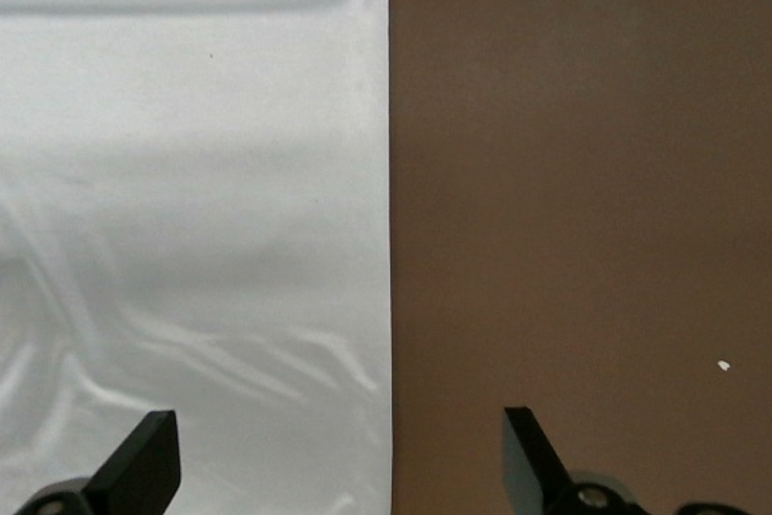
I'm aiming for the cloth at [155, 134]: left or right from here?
Left
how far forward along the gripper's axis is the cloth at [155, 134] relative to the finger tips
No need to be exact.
0.33 m
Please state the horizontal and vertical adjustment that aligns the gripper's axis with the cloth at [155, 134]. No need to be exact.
Left by 0.18 m, up by 0.09 m
